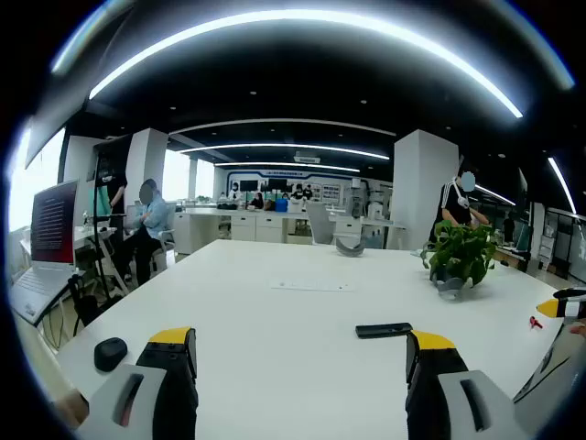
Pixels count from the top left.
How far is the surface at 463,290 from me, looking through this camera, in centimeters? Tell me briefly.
Looking through the camera, the surface at 463,290 is about 58.1 centimeters away.

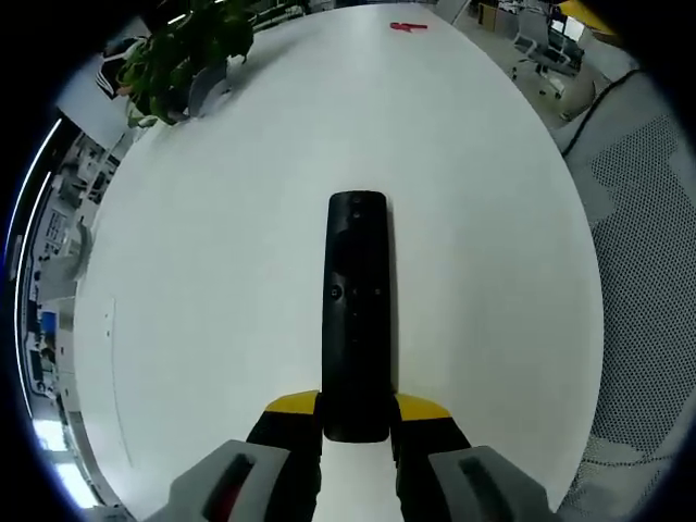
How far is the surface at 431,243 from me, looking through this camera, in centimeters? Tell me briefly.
Looking through the camera, the surface at 431,243 is about 14.1 centimeters away.

